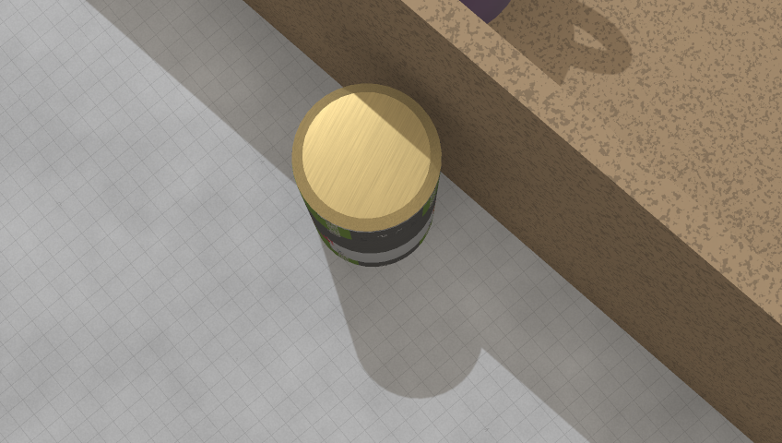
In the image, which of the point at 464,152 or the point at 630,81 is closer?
the point at 464,152

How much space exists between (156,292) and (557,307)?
0.17 meters

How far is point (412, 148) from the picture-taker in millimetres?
527

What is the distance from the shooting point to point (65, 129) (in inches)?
26.18

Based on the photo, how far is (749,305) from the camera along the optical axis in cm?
44.1

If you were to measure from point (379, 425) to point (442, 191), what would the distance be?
0.347 ft

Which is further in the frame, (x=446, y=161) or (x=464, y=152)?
(x=446, y=161)

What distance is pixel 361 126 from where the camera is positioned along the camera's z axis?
528mm

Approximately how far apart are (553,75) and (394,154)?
160 millimetres

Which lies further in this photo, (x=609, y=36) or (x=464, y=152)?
(x=609, y=36)

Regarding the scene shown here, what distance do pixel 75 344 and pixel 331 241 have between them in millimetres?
133

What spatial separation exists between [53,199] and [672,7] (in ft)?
0.94

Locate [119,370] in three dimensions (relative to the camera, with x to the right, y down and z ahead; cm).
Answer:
(-11.8, 6.5, 65.1)

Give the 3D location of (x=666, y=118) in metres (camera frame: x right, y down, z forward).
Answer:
(0.121, -0.045, 0.661)

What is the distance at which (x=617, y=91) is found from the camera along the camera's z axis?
0.66 m

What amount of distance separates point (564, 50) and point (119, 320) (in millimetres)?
229

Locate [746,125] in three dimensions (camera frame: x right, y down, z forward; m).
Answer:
(0.156, -0.042, 0.660)

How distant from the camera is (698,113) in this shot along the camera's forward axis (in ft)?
2.17

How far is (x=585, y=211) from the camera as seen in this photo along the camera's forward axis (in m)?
0.50

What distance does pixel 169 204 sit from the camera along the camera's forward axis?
26.00 inches

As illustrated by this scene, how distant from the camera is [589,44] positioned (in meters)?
0.67
